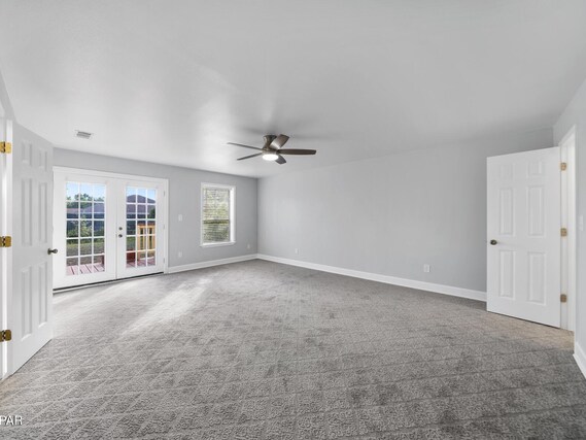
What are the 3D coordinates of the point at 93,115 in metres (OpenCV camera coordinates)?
(-2.36, -1.22, 2.94)

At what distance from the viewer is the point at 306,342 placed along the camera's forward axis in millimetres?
2700

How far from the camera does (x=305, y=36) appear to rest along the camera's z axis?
175 centimetres

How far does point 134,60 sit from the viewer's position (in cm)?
192

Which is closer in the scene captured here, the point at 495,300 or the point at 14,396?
the point at 14,396

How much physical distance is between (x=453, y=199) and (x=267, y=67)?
377 cm

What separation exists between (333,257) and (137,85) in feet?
15.9

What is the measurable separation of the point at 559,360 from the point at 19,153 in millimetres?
5092

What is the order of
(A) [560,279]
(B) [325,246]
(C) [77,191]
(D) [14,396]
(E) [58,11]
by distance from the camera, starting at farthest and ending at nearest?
(B) [325,246] > (C) [77,191] > (A) [560,279] > (D) [14,396] > (E) [58,11]

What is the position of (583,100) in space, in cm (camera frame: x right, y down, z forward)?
(257, -106, 249)

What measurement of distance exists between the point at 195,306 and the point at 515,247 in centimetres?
434

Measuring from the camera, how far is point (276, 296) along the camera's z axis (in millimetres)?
4233

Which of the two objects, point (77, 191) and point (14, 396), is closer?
point (14, 396)

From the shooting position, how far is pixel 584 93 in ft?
8.08

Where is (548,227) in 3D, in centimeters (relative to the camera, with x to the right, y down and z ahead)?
(303, 9, 331)

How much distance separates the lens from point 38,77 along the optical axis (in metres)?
2.12

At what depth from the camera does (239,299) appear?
4034 millimetres

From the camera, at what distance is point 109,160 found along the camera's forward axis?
485cm

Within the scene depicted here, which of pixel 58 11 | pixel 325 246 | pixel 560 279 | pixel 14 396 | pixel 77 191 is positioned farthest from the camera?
pixel 325 246

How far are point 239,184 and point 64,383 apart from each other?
5783mm

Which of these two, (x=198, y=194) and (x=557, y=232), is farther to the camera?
(x=198, y=194)

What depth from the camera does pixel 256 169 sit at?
625 centimetres

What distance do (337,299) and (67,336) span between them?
343cm
